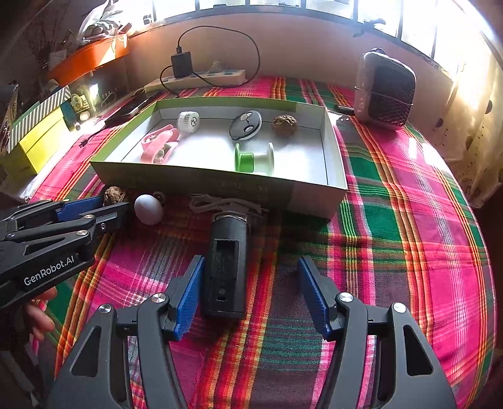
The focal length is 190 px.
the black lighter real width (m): 0.023
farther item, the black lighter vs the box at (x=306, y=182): box
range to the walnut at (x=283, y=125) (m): 0.196
